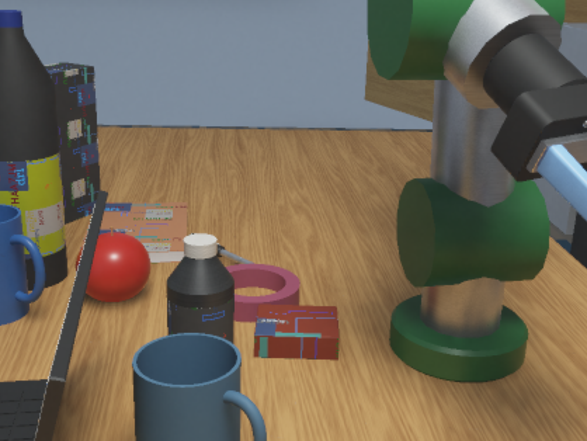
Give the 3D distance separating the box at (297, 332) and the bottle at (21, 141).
about 366 mm
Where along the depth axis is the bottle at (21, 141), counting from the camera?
about 855 mm
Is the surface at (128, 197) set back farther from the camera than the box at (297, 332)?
yes
